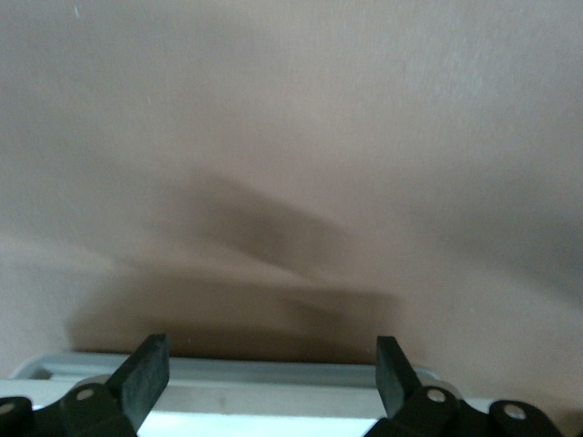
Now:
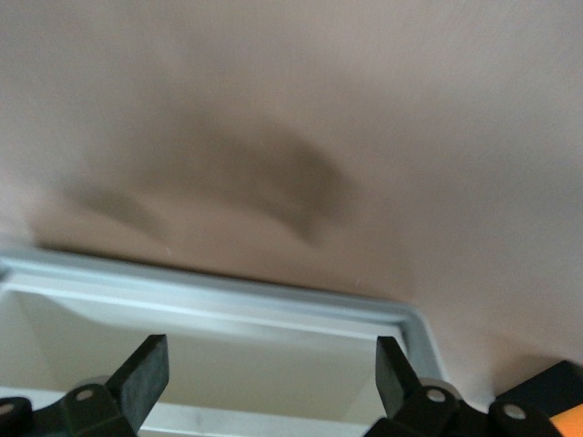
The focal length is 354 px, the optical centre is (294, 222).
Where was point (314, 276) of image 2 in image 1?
[325, 348]
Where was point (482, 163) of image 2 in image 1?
[452, 225]
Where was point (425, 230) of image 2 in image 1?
[419, 291]
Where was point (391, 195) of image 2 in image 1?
[379, 263]
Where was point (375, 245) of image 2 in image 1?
[376, 311]
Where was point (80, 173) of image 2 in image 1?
[110, 278]
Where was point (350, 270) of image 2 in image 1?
[358, 339]
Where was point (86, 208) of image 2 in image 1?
[116, 309]
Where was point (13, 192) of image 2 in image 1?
[54, 302]
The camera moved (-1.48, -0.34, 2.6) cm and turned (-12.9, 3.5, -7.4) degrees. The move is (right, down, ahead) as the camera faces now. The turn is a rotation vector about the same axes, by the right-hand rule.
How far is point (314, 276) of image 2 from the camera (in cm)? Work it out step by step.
In image 1: (325, 348)
Lens distortion: small
Without the rotation = (325, 348) rotated by (12.9, -3.5, 7.4) degrees = (292, 265)
Disparity in x = 292 − 314 = -22 px
Pixels from centre = 292 − 294 = -2 px
Depth = (focal length × move right − pixels from centre × move ahead) / disparity = (354 × (-1.48) − (-2) × 2.6) / (-22) = (-523.92 − (-5.2)) / (-22) = -518.72 / (-22) = 23.6 cm
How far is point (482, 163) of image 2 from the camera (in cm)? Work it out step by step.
In image 1: (452, 225)
Lens distortion: small
Without the rotation = (452, 225) rotated by (12.9, -3.5, 7.4) degrees = (433, 164)
Disparity in x = 433 − 482 = -49 px
Pixels from centre = 433 − 294 = 139 px
Depth = (focal length × move right − pixels from centre × move ahead) / disparity = (354 × (-1.48) − 139 × 2.6) / (-49) = (-523.92 − 361.4) / (-49) = -885.32 / (-49) = 18.1 cm
